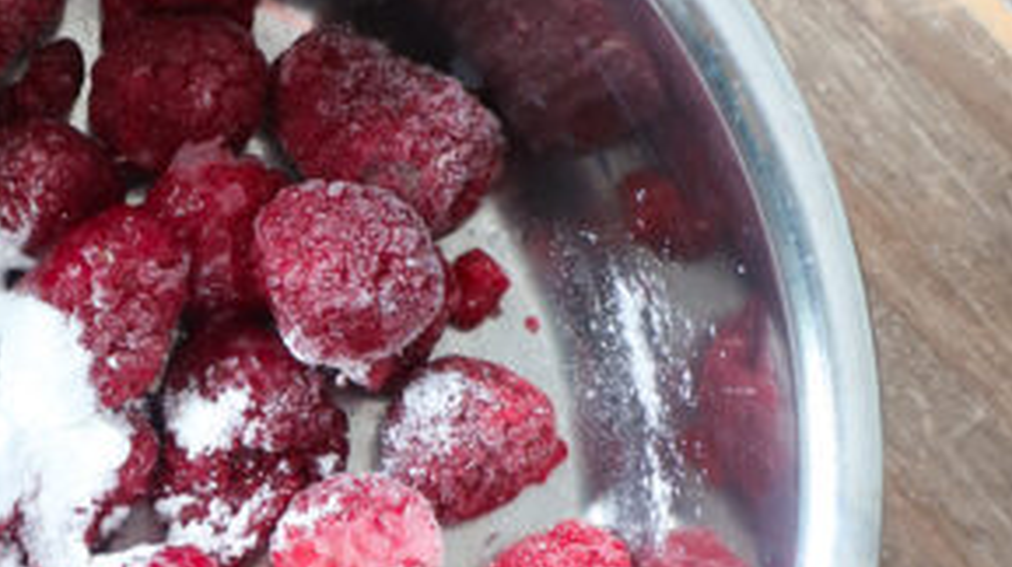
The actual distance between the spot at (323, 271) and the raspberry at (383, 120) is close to 2 centimeters.
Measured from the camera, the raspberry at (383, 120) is 31 centimeters away.
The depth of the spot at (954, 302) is 33 centimeters.
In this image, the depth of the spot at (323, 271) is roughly 30 centimeters.
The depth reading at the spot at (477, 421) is 31 centimeters.
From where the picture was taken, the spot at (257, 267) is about 31 centimeters away.
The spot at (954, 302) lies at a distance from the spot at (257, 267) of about 8 centimeters.
